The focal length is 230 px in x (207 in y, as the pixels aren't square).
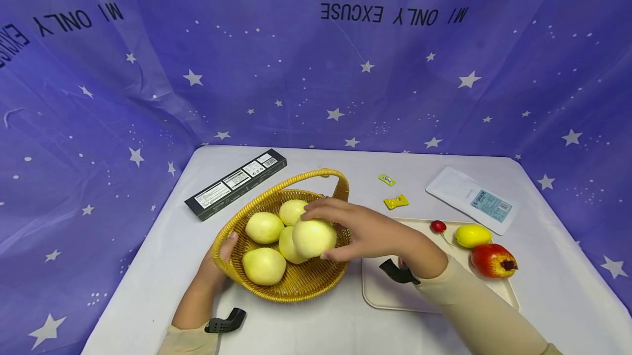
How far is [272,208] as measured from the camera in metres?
0.539

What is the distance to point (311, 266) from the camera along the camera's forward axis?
496mm

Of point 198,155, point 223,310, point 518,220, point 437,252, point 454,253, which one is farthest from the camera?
point 198,155

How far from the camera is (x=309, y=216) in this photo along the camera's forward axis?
362mm

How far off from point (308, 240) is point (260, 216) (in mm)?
180

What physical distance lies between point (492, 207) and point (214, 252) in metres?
0.650

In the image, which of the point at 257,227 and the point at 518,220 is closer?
the point at 257,227

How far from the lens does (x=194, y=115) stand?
619 millimetres

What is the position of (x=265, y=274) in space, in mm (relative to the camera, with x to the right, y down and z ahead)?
(-96, 198, 427)

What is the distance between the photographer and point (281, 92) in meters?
0.586

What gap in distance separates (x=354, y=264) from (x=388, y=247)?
0.676 ft

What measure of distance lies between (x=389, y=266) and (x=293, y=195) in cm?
25.3

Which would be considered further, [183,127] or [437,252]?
[183,127]

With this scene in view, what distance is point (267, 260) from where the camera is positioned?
17.06 inches

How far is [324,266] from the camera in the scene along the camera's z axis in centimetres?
49.7

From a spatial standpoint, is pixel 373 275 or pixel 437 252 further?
pixel 373 275

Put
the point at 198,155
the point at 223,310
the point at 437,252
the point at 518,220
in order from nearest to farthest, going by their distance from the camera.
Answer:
the point at 437,252, the point at 223,310, the point at 518,220, the point at 198,155

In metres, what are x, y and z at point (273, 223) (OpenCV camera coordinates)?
(-0.093, 0.109, 0.495)

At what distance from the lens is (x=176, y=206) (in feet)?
1.930

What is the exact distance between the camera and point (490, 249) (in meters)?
0.467

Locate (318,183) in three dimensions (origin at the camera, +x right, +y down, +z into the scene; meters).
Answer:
(0.005, 0.018, 0.643)

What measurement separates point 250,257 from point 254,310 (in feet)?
0.386

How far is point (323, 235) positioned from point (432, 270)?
15.8 centimetres
